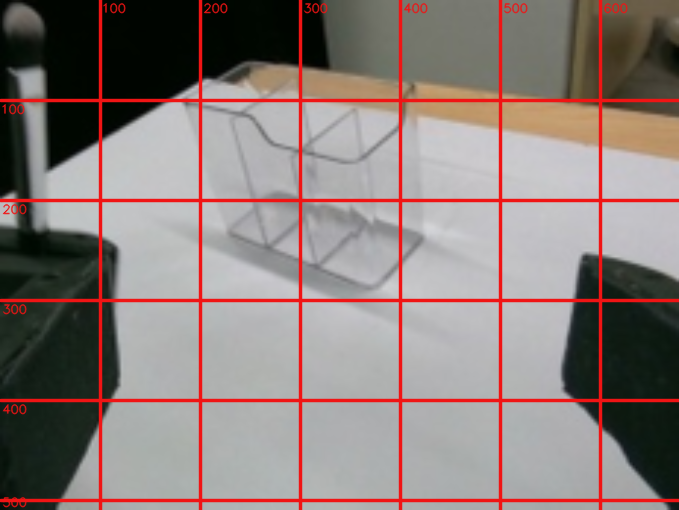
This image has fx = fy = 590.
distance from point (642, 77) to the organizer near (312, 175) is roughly 175.3 centimeters
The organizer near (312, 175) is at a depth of 31.2 centimeters.
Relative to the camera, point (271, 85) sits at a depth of 36.9 centimeters.
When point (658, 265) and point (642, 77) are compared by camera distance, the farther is point (642, 77).
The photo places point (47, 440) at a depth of 7.0 centimeters.
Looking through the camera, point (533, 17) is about 141.5 centimeters away.
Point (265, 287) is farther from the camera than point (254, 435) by 8.2 centimeters.
